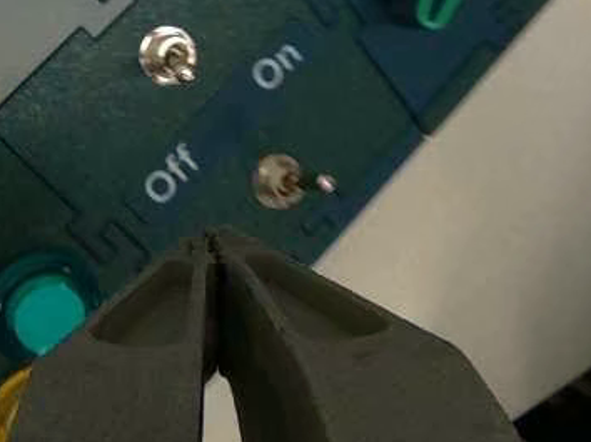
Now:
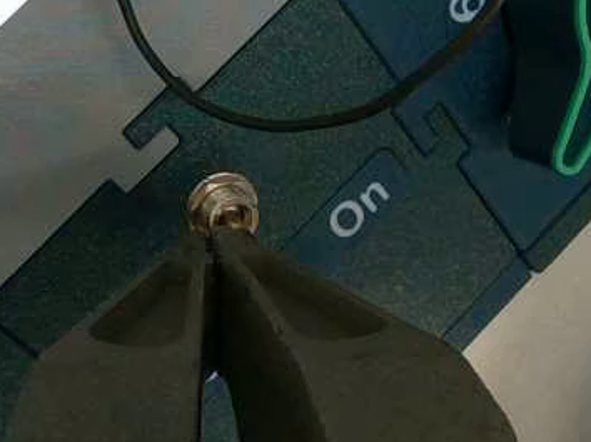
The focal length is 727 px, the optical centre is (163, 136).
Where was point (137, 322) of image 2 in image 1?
on the gripper
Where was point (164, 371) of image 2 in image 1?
on the gripper
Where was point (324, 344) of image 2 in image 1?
on the gripper
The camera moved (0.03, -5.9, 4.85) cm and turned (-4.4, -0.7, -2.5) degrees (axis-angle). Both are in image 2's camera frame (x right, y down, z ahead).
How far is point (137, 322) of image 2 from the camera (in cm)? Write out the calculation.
Match in image 1: it moves with the camera, so can't triangulate
Estimated depth ≈ 9.3 cm
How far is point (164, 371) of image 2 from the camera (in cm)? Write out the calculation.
Match in image 1: it moves with the camera, so can't triangulate
Estimated depth ≈ 8.0 cm
